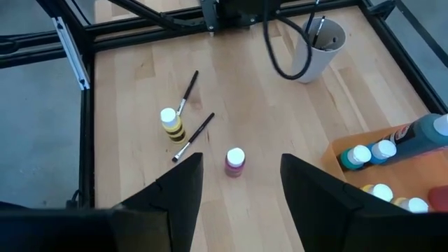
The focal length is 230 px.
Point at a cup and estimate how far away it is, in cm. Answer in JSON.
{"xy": [319, 59], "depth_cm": 42.8}
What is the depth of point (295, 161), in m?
0.094
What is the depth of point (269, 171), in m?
0.442
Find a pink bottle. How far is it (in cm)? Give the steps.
Position in the image: (235, 157)
Endpoints: (225, 161), (244, 163)
Span in the image = sqrt((244 - 225)**2 + (163 - 161)**2) = 19 px
Real span ~ 3.0 cm
Distance from the camera = focal length * real span / span in the image = 230 * 3.0 / 19 = 36.3 cm
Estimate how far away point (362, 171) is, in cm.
43.8
